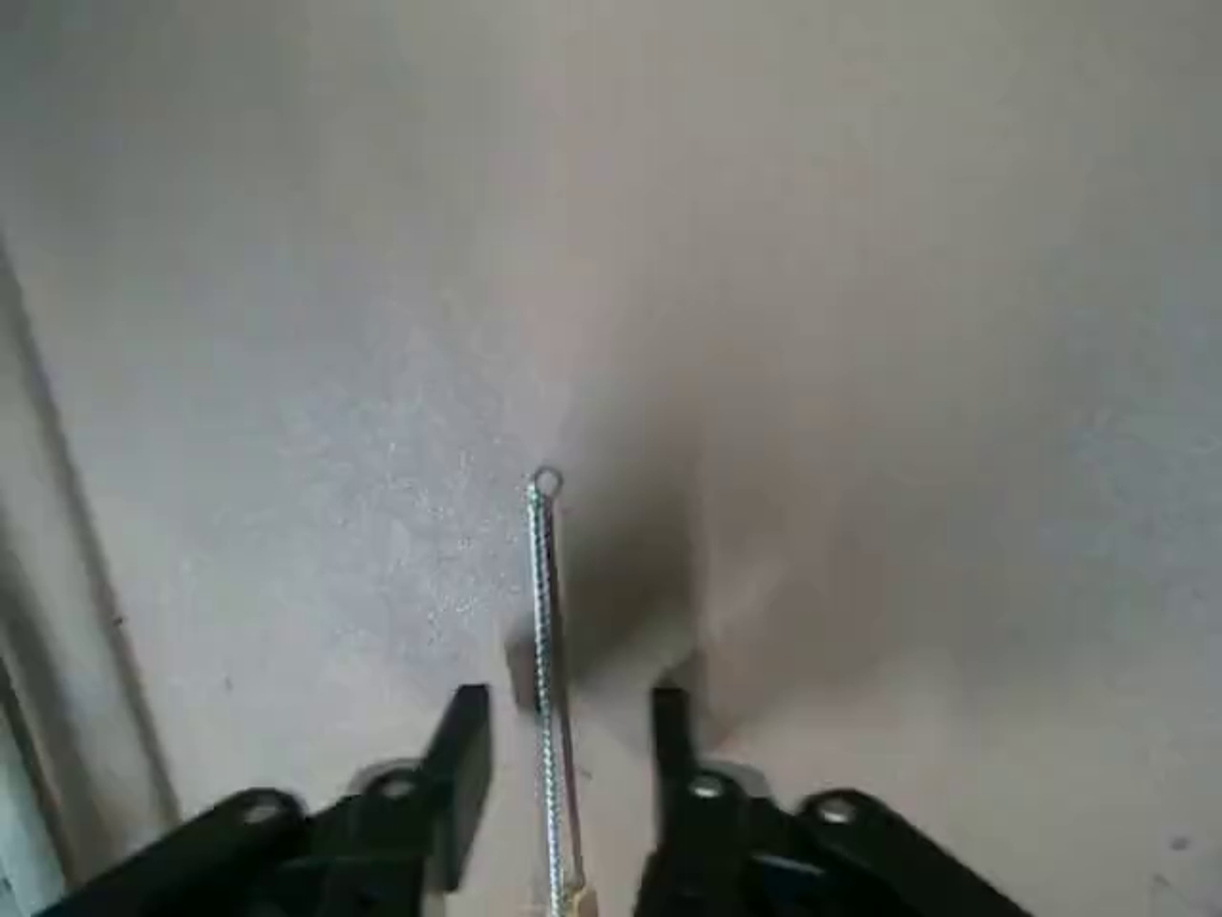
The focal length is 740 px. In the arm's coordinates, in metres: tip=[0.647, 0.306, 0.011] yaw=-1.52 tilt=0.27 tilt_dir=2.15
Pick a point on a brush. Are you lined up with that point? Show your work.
Brush: at (543, 574)
Spot straight below the gripper: (580, 705)
Gap right in the image ≈ -0.007 m
Gap up in the image ≈ 0.030 m
Image right, in the arm's axes = (cos(yaw), sin(yaw)) = (cos(-1.52), sin(-1.52)) = (0.051, -0.999)
Image up, in the arm's axes = (-sin(yaw), cos(yaw)) = (0.999, 0.051)
Move = gap right × image right + gap up × image up = -0.007 × (0.051, -0.999) + 0.030 × (0.999, 0.051) = (0.030, 0.009) m
Target = tip + move = (0.647, 0.306) + (0.030, 0.009) = (0.677, 0.315) m
Length of the move = √(0.030² + 0.009²) = 0.031 m
Lined up (within 0.02 m)? 0.031 ≥ 0.02, so no
